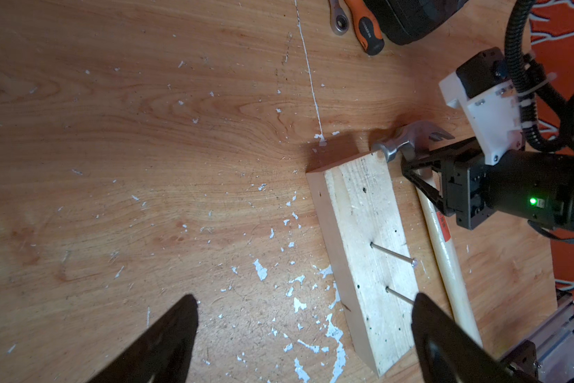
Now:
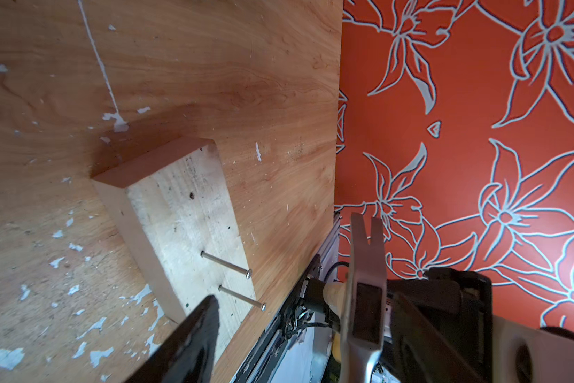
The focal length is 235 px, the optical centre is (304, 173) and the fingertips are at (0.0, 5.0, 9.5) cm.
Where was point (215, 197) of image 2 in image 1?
[383, 197]
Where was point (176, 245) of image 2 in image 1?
[351, 226]
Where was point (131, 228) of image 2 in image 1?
[324, 206]
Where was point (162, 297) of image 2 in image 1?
[340, 277]
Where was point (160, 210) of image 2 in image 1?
[342, 193]
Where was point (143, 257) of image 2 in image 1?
[329, 232]
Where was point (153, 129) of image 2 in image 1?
[340, 146]
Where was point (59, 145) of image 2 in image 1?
[294, 150]
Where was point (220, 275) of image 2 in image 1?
[387, 275]
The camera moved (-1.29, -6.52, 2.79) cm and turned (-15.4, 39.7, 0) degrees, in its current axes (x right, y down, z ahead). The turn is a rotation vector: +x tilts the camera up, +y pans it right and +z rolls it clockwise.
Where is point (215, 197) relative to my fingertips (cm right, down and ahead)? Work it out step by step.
Match in image 1: (383, 197)
Lens distortion: small
Corrected for the turn = (383, 197) rotated by (15.4, -39.7, 0) degrees = (212, 131)
Disparity in y = 131 - 197 = -66 px
Pixels from centre = 131 - 173 = -42 px
Depth = (focal length * move down - pixels from centre * move ahead) / disparity = (235 * (-6.52) - (-42) * 2.79) / (-66) = (-1532.2 - (-117.18)) / (-66) = -1415.02 / (-66) = 21.4 cm
Right of the camera: about -8.1 cm
Down from the camera: about 2.0 cm
Offset = (right, down, depth) - fingertips = (-8.1, 2.0, 21.4) - (0.0, 5.0, 9.5) = (-8.1, -3.0, 11.9) cm
Is that point where the fingertips would close? no
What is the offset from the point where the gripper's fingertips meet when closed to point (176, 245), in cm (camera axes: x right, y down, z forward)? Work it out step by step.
Match in image 1: (351, 226)
Lens distortion: small
Corrected for the turn = (351, 226) rotated by (15.4, -39.7, 0) degrees = (177, 162)
Disparity in y = 162 - 245 = -83 px
Pixels from centre = 162 - 173 = -11 px
Depth = (focal length * move down - pixels from centre * move ahead) / disparity = (235 * (-6.52) - (-11) * 2.79) / (-83) = (-1532.2 - (-30.69)) / (-83) = -1501.51 / (-83) = 18.1 cm
Right of the camera: about -9.9 cm
Down from the camera: about 5.2 cm
Offset = (right, down, depth) - fingertips = (-9.9, 5.2, 18.1) - (0.0, 5.0, 9.5) = (-9.9, 0.2, 8.6) cm
Is that point where the fingertips would close? no
